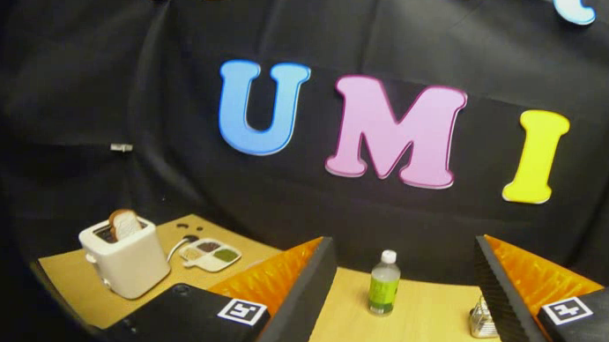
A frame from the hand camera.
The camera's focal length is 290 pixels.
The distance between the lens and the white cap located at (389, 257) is 57 cm.
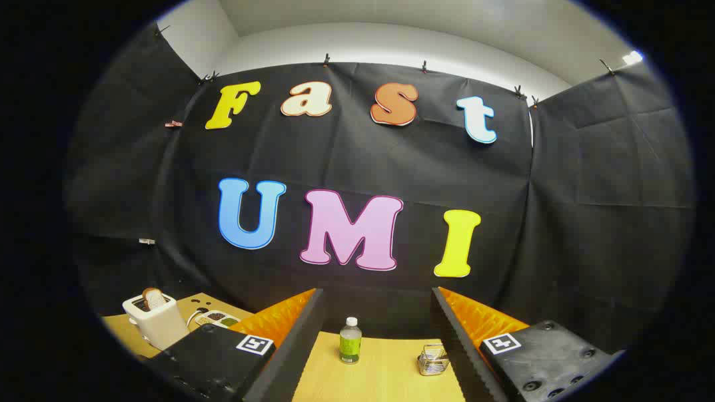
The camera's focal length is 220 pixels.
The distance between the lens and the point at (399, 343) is 62 cm.
